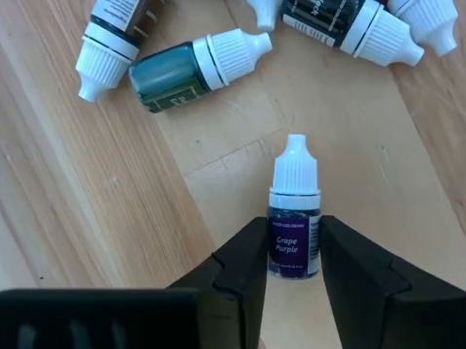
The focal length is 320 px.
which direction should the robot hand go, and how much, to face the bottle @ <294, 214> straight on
Left 1mm, then up 9mm

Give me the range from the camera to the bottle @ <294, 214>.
101mm

